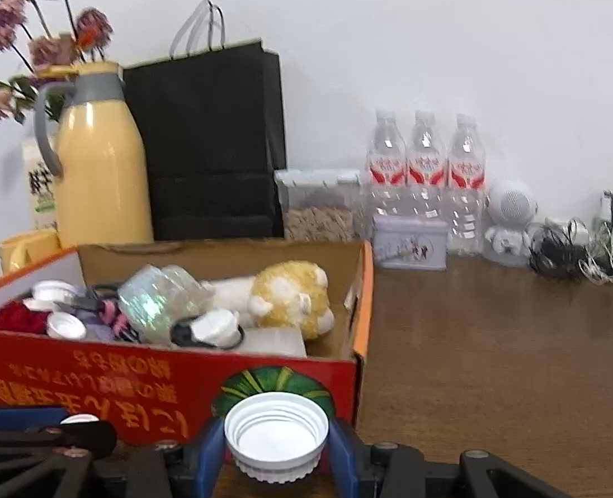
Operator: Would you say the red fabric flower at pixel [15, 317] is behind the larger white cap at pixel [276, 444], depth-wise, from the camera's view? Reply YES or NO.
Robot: YES
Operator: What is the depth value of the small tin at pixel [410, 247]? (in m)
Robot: It's about 0.559 metres away.
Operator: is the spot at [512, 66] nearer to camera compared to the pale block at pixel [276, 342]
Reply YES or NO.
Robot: NO
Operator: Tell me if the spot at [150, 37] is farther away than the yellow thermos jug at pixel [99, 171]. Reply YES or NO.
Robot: YES
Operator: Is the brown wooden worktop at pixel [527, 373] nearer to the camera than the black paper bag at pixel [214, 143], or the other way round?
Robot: Closer: the brown wooden worktop
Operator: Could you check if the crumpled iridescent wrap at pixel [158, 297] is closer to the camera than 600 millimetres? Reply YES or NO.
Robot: YES
